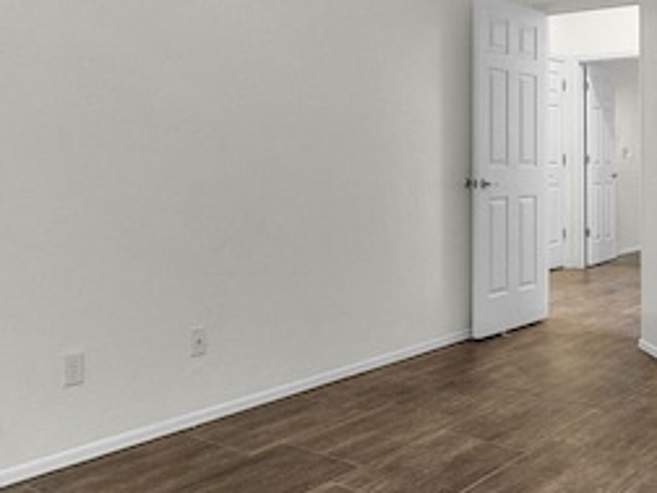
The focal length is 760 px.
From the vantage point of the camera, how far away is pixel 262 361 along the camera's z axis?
3.72 meters

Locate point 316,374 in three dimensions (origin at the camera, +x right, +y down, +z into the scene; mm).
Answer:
(-26, 636, 3962)

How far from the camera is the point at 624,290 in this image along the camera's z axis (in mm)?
6328

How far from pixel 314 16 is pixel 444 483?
2.31 metres

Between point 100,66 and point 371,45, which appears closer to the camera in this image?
point 100,66

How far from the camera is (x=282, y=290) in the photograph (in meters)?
3.77

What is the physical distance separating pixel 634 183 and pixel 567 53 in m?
2.27

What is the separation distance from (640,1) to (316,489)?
129 inches

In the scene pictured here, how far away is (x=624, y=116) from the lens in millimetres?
8546

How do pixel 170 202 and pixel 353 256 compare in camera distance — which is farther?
pixel 353 256

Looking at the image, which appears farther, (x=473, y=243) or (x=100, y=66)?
(x=473, y=243)

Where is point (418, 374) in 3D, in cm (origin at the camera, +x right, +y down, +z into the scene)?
(51, 67, 409)

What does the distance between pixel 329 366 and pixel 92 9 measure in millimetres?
2033

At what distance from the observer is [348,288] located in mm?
4071

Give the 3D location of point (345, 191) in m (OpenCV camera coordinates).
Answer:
(0.12, -0.29, 4.01)

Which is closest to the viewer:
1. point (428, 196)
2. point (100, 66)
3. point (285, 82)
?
point (100, 66)

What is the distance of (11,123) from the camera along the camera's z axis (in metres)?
2.89

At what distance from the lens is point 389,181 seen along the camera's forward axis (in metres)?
4.23

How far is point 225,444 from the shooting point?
3.25 meters

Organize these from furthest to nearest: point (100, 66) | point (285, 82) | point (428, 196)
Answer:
point (428, 196) > point (285, 82) > point (100, 66)

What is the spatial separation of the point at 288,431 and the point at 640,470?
145cm

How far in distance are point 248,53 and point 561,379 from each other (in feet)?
7.33

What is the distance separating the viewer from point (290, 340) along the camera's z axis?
12.6 feet
